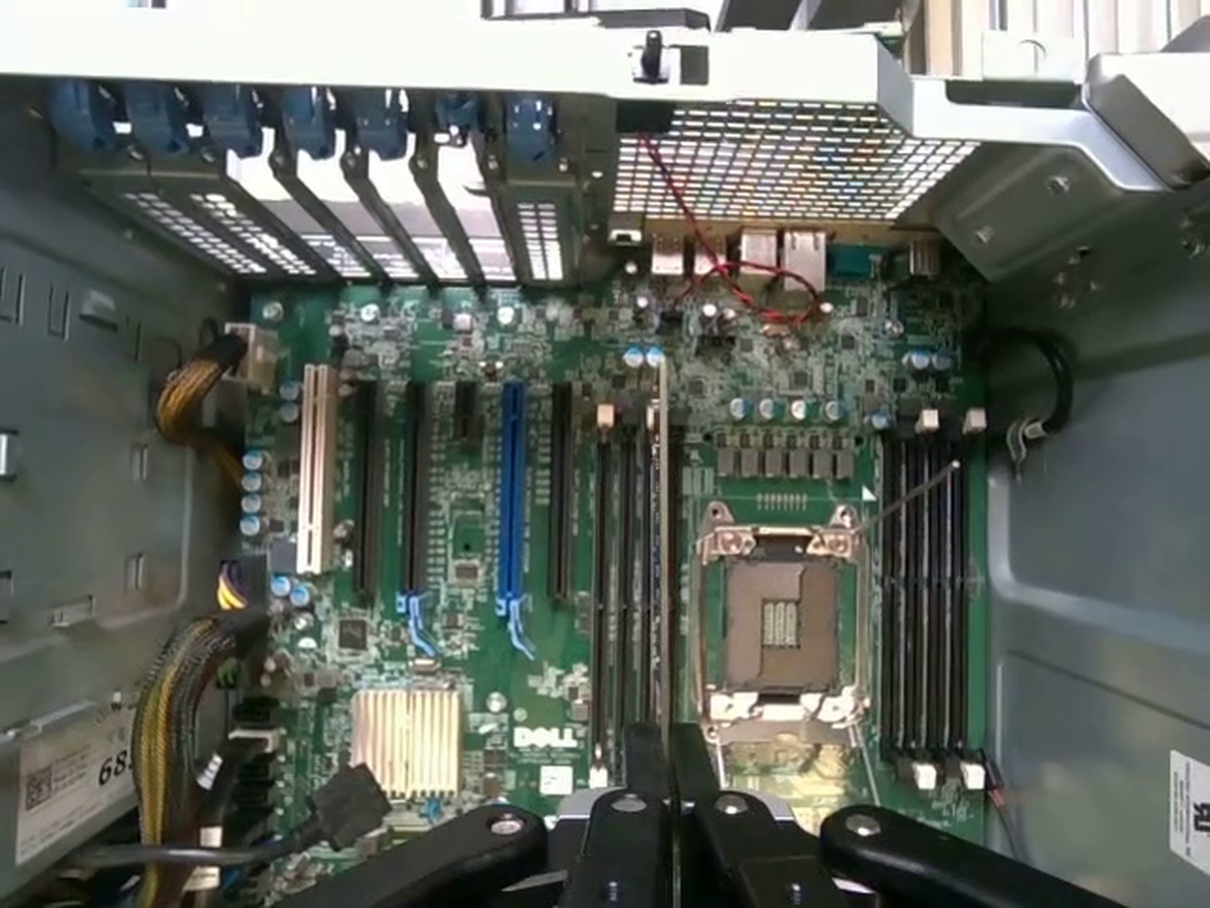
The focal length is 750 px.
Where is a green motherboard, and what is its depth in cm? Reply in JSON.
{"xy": [467, 647], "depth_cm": 31.8}
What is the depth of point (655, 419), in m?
0.308
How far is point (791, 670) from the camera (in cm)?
31.9
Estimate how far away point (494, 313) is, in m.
0.324
